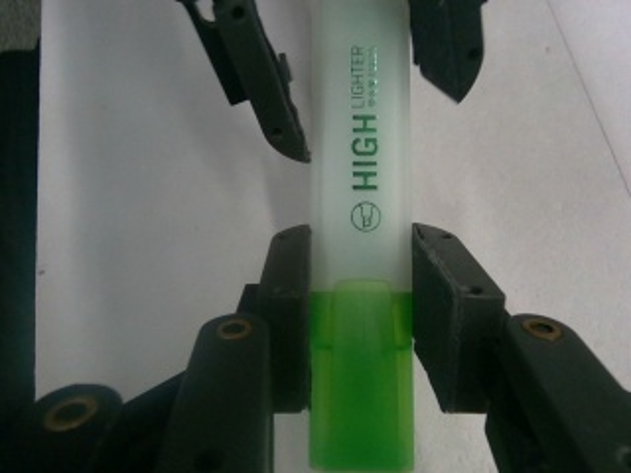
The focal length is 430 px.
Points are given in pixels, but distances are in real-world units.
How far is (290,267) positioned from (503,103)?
118 mm

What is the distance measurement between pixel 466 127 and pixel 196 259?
10.5 cm

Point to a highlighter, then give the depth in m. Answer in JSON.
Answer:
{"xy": [359, 148], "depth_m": 0.084}

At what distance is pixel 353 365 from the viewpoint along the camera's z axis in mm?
79

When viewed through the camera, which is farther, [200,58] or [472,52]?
[200,58]

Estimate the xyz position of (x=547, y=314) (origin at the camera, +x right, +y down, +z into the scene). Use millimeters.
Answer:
(74, 25, 134)

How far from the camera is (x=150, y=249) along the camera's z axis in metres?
0.140

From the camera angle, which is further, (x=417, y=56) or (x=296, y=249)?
(x=417, y=56)

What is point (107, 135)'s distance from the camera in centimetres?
15.2

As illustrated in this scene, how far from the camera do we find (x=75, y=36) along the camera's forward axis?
0.538 feet

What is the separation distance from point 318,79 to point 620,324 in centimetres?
12.2

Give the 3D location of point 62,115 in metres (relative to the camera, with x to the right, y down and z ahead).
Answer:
(-0.091, -0.044, 0.154)

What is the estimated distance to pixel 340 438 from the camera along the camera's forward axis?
0.079 m

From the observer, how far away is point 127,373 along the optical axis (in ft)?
0.425

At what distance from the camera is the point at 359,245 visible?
0.269 ft

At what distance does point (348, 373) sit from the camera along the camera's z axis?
0.079 m

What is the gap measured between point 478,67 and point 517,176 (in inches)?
2.31

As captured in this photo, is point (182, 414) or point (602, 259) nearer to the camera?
point (182, 414)
